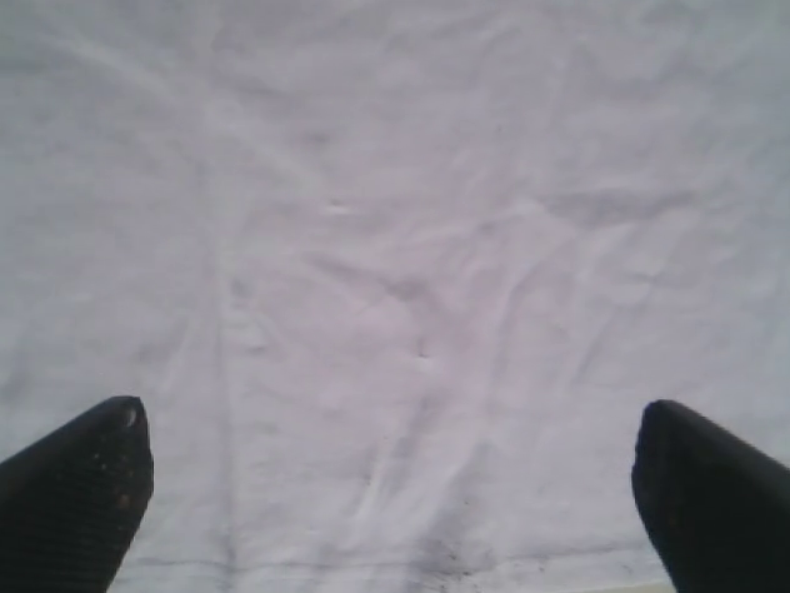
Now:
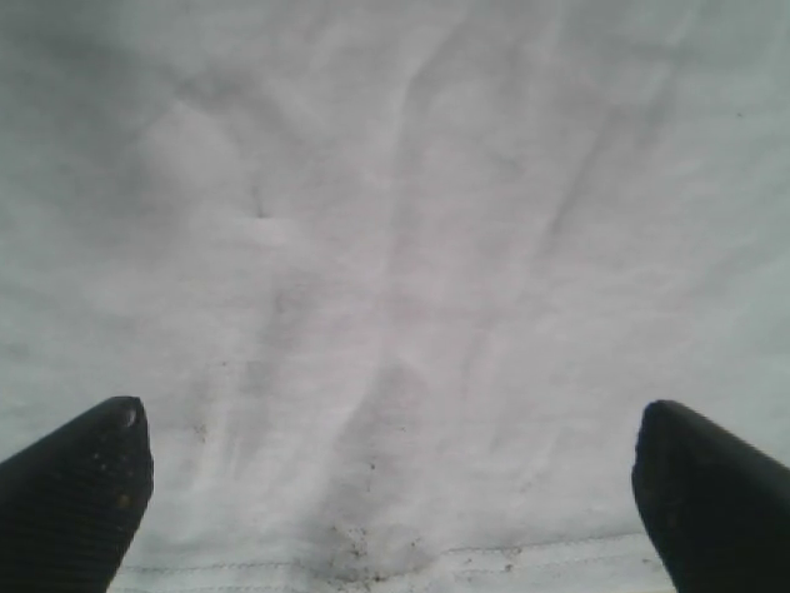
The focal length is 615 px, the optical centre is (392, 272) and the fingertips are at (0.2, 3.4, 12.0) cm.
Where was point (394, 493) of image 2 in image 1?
[478, 520]
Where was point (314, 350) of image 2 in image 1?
[440, 432]
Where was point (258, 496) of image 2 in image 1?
[394, 520]
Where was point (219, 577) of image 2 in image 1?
[363, 572]
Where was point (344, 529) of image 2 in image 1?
[446, 542]
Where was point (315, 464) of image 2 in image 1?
[432, 501]
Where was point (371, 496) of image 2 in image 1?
[465, 521]
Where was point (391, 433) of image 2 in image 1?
[480, 483]
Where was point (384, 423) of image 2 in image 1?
[476, 476]
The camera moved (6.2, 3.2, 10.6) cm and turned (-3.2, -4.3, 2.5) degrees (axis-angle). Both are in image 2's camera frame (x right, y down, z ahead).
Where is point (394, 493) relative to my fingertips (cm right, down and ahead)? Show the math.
Same point in image 1: (478, 520)
Lens distortion: small
With the camera's turn undone = (478, 520) rotated by (3.2, 4.3, -2.5) degrees = (533, 479)
Parallax in x = 533 − 394 = 139 px
Pixels from centre = 533 − 392 = 141 px
Depth = (focal length × move right − pixels from centre × move ahead) ÷ parallax = (615 × 6.2 − 141 × 10.6) ÷ 139 = (3813 − 1494.6) ÷ 139 = 2318.4 ÷ 139 = 16.7 cm
Right of the camera = (x − centre x) × depth ÷ focal length = (394 − 392) × 16.7 ÷ 615 = 0.1 cm
Down from the camera = (y − centre y) × depth ÷ focal length = (493 − 272) × 16.7 ÷ 615 = 6.0 cm
Offset = (right, down, depth) − fingertips = (0.1, 6.0, 16.7) − (0.2, 3.4, 12.0) = (-0.1, 2.6, 4.7) cm
If I closed now, would that point be between the fingertips? no
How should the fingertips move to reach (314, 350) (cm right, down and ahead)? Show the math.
Same point in image 1: (440, 432)
Lens distortion: small
With the camera's turn undone = (440, 432) rotated by (3.2, 4.3, -2.5) degrees = (492, 394)
Parallax in x = 492 − 314 = 178 px
Pixels from centre = 492 − 392 = 100 px
Depth = (focal length × move right − pixels from centre × move ahead) ÷ parallax = (615 × 6.2 − 100 × 10.6) ÷ 178 = (3813 − 1060) ÷ 178 = 2753 ÷ 178 = 15.5 cm
Right of the camera = (x − centre x) × depth ÷ focal length = (314 − 392) × 15.5 ÷ 615 = -2.0 cm
Down from the camera = (y − centre y) × depth ÷ focal length = (350 − 272) × 15.5 ÷ 615 = 2.0 cm
Offset = (right, down, depth) − fingertips = (-2.0, 2.0, 15.5) − (0.2, 3.4, 12.0) = (-2.2, -1.4, 3.5) cm
If I closed now, would that point be between the fingertips? no
